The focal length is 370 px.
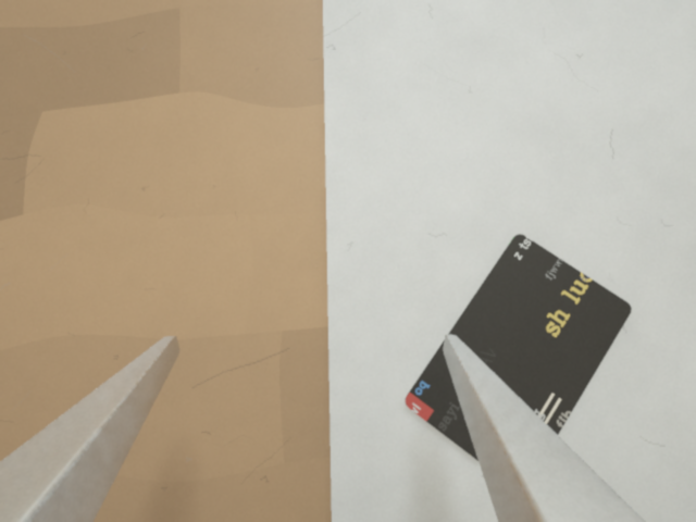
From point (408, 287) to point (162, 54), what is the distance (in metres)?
0.17

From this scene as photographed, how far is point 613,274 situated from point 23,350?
24.9 centimetres

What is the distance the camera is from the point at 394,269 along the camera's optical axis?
155 mm

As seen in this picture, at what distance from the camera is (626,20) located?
175 millimetres

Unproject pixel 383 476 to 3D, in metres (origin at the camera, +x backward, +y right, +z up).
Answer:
(-0.139, 0.013, -0.082)

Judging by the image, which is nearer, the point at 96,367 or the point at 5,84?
the point at 96,367

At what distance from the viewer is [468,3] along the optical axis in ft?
0.59

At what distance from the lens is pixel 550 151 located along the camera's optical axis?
16.3 cm

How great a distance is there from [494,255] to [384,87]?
0.09m

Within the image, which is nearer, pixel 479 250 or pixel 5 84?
pixel 479 250

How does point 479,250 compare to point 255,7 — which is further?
point 255,7

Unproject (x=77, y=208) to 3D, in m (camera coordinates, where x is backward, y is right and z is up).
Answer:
(-0.166, -0.122, 0.024)

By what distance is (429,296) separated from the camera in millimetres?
152

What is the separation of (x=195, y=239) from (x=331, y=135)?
0.08m

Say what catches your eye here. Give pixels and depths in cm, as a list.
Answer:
- card [526, 338]: 14.7 cm

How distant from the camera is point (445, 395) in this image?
14.4 cm

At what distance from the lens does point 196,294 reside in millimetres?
157

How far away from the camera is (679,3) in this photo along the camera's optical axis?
0.577ft
